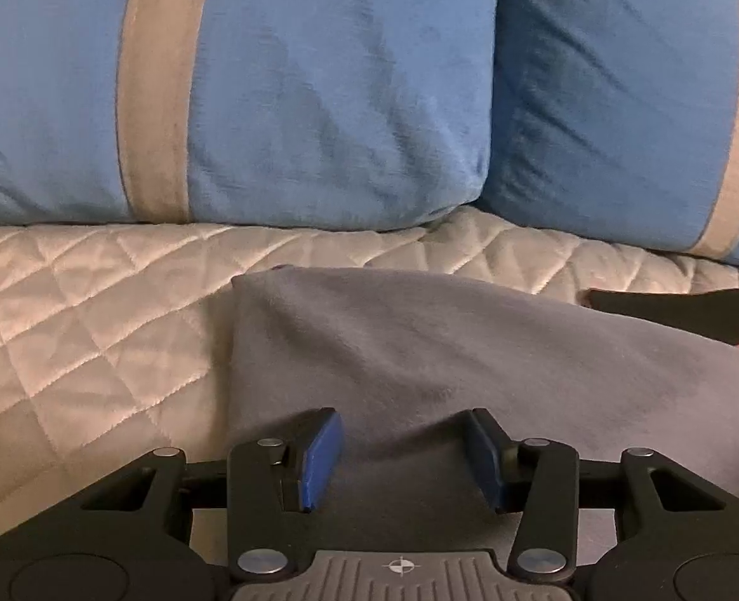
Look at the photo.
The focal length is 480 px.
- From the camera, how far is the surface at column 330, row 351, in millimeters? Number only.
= 173
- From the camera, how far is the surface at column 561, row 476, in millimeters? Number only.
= 87
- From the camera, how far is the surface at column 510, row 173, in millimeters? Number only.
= 307
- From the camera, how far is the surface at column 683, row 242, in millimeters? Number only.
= 317
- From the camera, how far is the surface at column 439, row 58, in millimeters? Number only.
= 250
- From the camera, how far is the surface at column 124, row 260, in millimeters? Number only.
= 261
